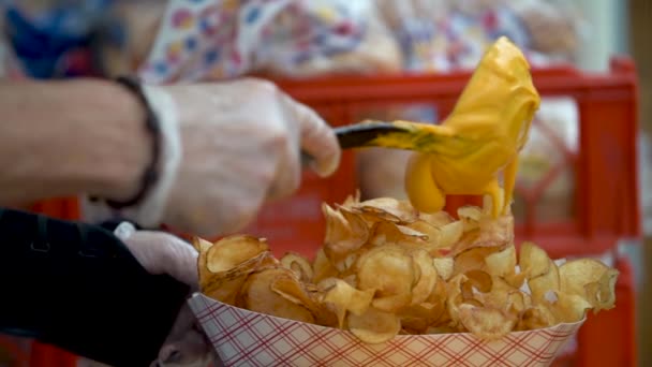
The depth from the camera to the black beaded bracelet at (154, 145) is 84 cm.
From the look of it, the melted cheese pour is 85 cm from the camera.
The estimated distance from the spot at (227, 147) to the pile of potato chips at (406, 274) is 16 cm.
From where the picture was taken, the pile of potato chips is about 77 cm away.
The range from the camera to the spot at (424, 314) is 78 cm.
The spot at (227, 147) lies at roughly 88 cm from the camera.
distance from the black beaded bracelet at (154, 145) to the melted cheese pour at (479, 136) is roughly 18 cm
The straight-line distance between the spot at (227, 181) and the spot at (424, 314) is 16 cm.
